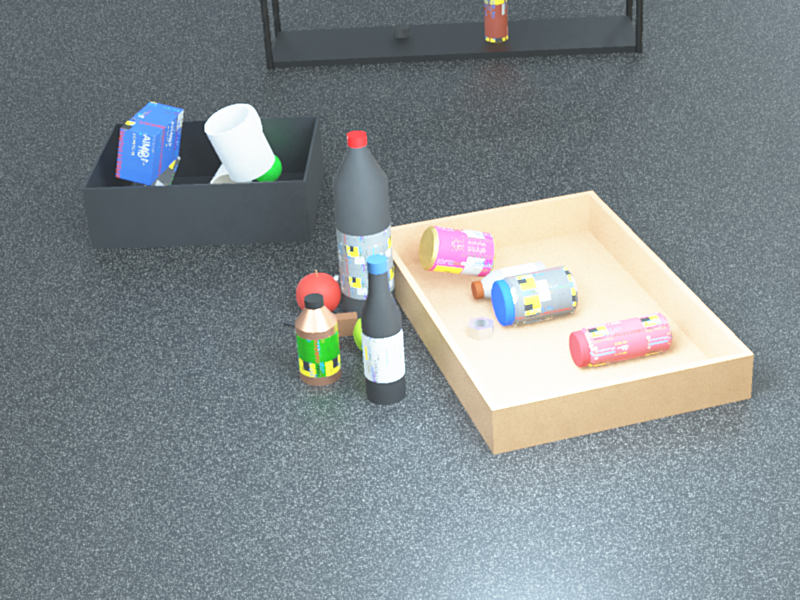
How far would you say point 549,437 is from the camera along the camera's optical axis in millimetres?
2232

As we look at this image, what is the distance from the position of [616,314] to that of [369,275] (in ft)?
1.585

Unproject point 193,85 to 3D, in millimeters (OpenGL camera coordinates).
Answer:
(-466, 484, -3545)

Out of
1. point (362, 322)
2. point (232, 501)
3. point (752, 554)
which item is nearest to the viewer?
point (752, 554)

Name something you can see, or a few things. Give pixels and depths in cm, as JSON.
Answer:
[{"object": "block", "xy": [346, 323], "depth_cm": 251.8}, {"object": "box", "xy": [149, 143], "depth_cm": 282.1}]

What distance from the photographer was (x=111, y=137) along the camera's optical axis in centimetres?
301.1

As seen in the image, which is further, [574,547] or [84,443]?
[84,443]

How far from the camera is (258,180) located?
3.000 meters

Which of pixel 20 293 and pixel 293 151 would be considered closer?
pixel 20 293

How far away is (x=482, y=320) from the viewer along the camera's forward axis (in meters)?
2.506

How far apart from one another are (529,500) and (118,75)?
189.2 cm

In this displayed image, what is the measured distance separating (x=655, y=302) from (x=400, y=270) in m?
0.419

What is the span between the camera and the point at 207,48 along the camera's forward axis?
147.82 inches

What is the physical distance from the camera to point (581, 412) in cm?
222.8

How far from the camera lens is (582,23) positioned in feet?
12.191

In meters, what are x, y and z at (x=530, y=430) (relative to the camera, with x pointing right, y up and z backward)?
(0.184, -0.184, -2.217)

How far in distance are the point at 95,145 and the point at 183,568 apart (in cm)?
145.4

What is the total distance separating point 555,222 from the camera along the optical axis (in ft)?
9.097
